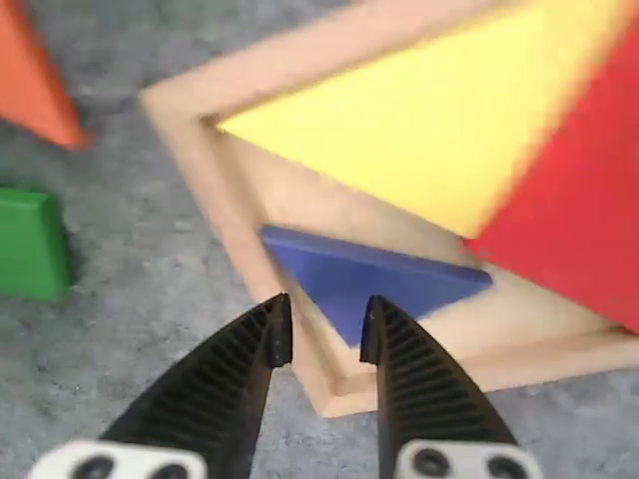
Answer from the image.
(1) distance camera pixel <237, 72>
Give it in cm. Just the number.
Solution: 11.1
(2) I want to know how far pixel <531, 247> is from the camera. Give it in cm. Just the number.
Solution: 12.9
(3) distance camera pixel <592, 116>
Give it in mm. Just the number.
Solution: 111
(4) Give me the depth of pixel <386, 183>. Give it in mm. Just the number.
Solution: 123
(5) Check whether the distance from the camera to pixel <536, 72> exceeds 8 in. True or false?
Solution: False.
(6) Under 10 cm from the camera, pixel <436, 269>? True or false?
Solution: False.
